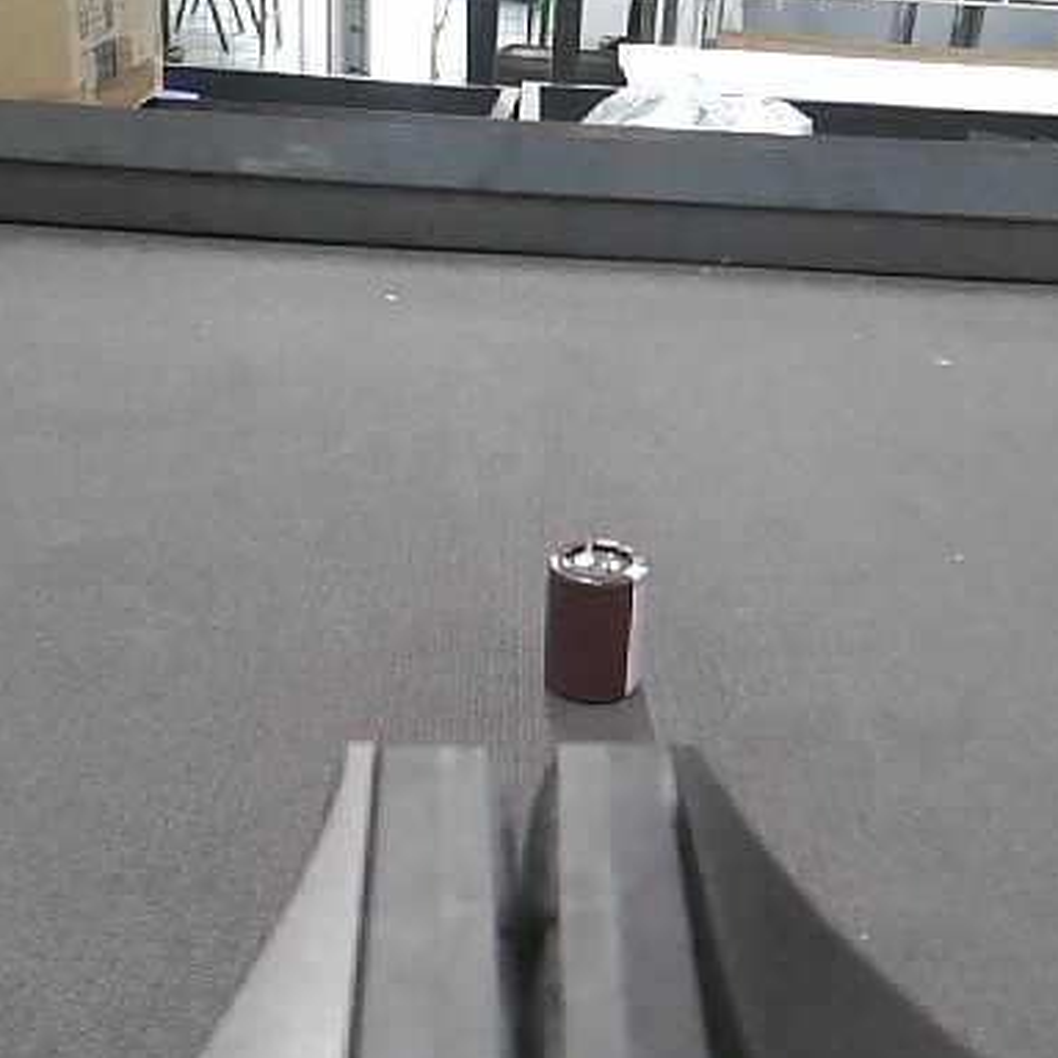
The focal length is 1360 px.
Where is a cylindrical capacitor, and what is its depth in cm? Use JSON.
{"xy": [592, 575], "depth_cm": 39.7}
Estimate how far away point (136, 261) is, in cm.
81.3
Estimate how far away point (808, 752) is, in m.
0.396
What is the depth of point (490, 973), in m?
0.087
